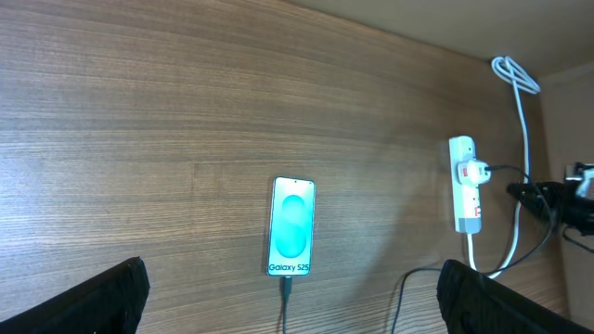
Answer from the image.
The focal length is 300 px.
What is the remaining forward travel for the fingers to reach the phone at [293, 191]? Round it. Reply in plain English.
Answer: Only counting the approach direction, the phone at [293, 191] is forward of the fingertip plane by 33 cm.
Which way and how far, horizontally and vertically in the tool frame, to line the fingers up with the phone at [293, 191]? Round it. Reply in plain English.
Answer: Aligning the claw with the phone at [293, 191] in gripper coordinates takes 1 cm to the left and 16 cm down.
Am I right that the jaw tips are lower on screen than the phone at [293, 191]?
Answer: Yes.
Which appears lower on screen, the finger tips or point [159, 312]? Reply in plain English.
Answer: Point [159, 312] is lower in the frame.
